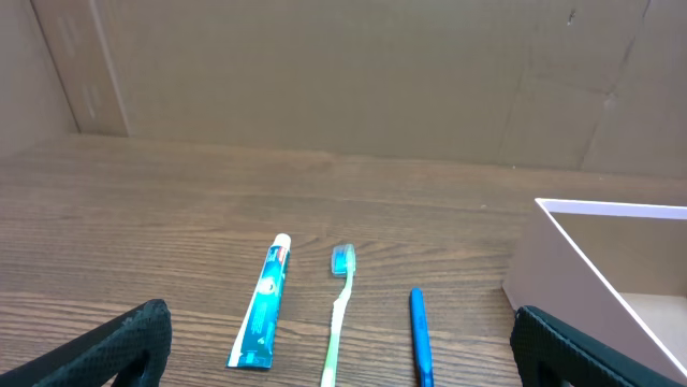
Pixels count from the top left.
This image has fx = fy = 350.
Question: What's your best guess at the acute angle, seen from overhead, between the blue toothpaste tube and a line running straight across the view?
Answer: 83 deg.

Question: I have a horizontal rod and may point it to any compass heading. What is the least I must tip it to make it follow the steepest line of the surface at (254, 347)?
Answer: 14 deg.

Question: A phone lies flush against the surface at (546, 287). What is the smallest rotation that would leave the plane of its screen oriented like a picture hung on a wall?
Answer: 1 deg.

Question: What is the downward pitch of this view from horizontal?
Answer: 30 deg.

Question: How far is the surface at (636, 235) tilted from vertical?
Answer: 1 deg.

